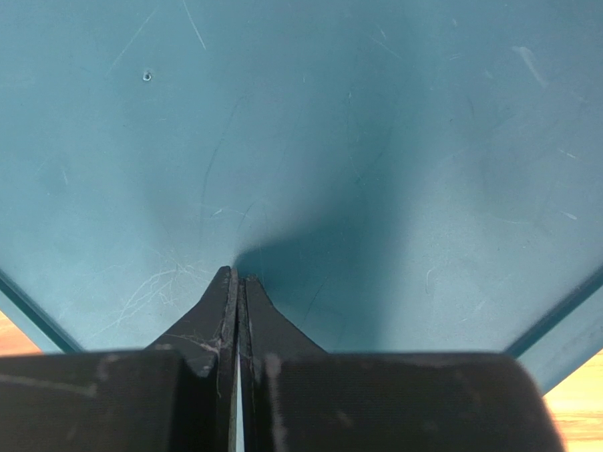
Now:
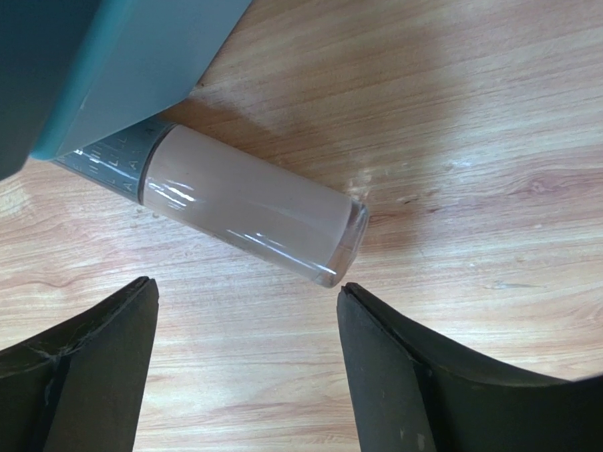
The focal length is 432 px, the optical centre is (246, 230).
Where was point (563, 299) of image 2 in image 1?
out of view
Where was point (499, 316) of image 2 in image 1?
out of view
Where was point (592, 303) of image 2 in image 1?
out of view
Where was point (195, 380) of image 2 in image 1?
out of view
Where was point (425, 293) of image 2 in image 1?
out of view
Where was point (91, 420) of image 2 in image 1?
on the gripper
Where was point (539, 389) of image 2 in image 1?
on the gripper
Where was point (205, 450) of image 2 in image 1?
out of view
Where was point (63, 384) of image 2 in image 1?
on the gripper
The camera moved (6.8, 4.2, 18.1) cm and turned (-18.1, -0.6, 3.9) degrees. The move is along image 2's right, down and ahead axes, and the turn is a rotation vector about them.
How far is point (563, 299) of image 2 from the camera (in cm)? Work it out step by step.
Match in image 1: out of view, so can't triangulate
Depth ≈ 15.1 cm
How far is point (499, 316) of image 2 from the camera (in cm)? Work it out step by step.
Match in image 1: out of view, so can't triangulate
Depth ≈ 16.0 cm
